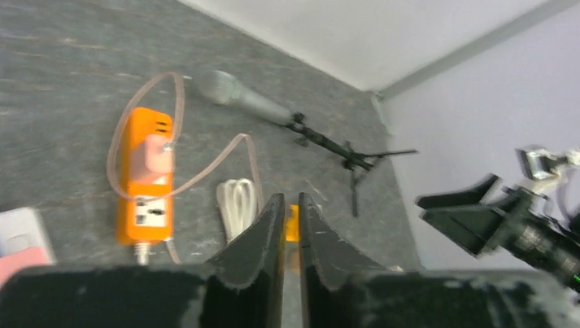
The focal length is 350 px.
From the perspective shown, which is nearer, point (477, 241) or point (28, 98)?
point (28, 98)

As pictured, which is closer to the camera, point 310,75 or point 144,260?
point 144,260

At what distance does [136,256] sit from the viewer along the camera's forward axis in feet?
1.283

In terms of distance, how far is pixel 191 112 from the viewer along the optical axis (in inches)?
20.37

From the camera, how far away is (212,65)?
0.586 m

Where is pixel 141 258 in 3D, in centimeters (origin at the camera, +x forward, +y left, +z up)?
(38.5, 16.0, -10.2)

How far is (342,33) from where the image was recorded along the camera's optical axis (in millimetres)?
775

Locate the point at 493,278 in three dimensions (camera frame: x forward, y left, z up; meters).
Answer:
(0.034, -0.020, -0.011)

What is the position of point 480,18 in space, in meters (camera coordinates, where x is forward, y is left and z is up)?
(0.807, -0.449, 0.343)

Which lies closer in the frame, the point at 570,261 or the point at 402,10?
the point at 570,261

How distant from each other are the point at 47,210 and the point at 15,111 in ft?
0.350

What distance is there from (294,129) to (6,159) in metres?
0.417

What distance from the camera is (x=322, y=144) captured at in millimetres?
654

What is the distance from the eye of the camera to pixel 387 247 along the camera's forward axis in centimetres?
79.6

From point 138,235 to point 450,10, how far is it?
774mm

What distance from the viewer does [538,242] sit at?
1.333ft

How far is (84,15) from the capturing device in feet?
1.456

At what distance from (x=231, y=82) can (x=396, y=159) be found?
0.674 m

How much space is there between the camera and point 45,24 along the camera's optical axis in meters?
0.405

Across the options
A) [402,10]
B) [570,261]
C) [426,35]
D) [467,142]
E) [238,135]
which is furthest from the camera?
[467,142]

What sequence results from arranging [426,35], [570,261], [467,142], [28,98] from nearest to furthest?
1. [28,98]
2. [570,261]
3. [426,35]
4. [467,142]

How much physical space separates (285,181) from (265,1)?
13.38 inches

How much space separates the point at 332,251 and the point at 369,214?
2.395ft
